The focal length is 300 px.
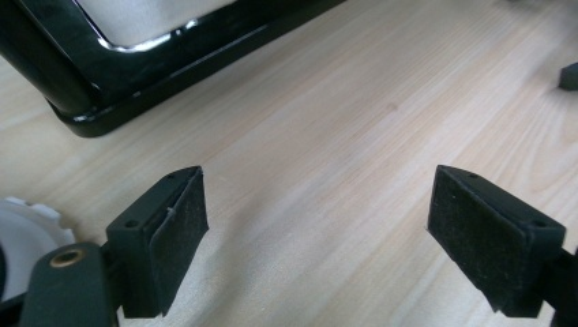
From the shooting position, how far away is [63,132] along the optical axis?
0.460 feet

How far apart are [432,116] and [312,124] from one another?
0.224 feet

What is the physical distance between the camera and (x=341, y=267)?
0.127 m

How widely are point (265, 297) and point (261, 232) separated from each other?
0.087 feet

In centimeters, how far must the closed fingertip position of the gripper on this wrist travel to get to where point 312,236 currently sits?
3.1

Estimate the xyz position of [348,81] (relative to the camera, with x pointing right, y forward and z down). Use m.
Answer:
(0.034, 0.168, -0.047)

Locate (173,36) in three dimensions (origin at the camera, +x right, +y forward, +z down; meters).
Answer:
(-0.061, 0.155, -0.067)

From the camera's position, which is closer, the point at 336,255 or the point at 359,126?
the point at 336,255

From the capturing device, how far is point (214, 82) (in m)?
0.160

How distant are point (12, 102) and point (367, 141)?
0.177 meters

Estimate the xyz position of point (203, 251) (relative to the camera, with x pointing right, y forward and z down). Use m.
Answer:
(-0.036, 0.125, 0.037)

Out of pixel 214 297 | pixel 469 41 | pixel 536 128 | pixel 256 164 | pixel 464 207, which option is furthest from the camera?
pixel 469 41

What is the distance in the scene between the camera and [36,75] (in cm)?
10.7

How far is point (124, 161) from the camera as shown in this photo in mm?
138

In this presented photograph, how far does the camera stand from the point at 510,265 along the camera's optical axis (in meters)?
0.062

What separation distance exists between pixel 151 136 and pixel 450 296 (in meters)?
0.154

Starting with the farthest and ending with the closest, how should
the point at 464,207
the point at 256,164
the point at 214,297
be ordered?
the point at 256,164
the point at 214,297
the point at 464,207

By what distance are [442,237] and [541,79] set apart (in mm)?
166

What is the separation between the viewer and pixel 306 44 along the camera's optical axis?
177 mm

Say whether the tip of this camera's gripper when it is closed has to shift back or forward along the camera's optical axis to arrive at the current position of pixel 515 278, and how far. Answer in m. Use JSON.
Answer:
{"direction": "back", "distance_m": 0.053}

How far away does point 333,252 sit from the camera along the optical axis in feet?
0.425

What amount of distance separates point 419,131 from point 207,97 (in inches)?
4.50

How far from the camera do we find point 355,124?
6.19 inches

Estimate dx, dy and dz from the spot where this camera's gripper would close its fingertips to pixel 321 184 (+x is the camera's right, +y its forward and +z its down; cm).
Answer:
(0.6, 2.9, 0.3)

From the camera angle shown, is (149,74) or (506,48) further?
(506,48)

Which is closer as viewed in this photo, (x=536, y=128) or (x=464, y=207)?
(x=464, y=207)

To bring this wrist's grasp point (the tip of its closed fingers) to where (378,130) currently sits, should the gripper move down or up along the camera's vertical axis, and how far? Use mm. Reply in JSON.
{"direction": "up", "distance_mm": 25}
